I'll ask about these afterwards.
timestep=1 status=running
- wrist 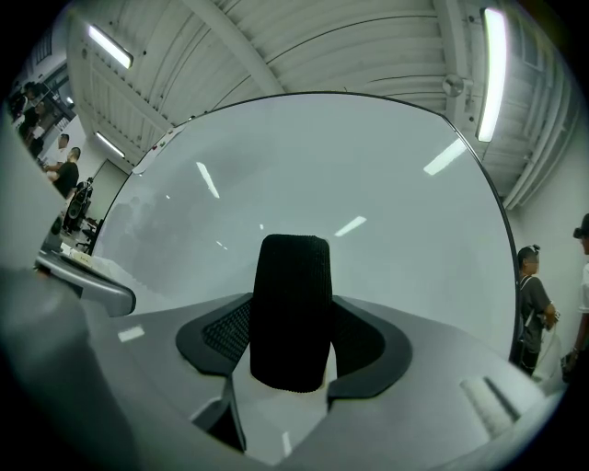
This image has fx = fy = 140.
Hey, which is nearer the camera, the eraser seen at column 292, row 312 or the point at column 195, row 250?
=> the eraser seen at column 292, row 312
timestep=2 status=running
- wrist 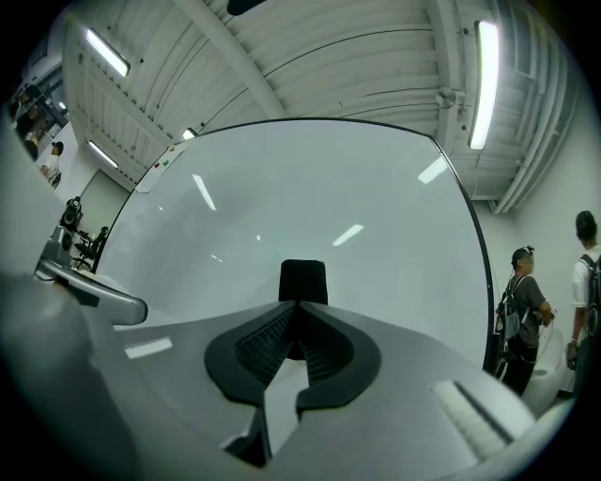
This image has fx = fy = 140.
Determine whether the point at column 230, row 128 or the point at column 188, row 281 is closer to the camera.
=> the point at column 188, row 281
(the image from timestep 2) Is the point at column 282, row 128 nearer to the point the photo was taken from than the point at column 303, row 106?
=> yep
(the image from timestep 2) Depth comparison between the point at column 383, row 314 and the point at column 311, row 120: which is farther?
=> the point at column 311, row 120
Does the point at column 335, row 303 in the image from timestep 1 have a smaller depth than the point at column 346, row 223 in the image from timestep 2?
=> yep
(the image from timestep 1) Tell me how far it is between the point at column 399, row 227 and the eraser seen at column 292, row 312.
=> 0.153 metres
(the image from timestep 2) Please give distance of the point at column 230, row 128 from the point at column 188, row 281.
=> 0.497 metres
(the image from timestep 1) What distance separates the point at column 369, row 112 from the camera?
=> 0.230 metres
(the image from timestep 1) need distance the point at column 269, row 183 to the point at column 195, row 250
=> 0.138 metres
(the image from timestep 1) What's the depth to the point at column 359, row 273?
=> 0.135 metres
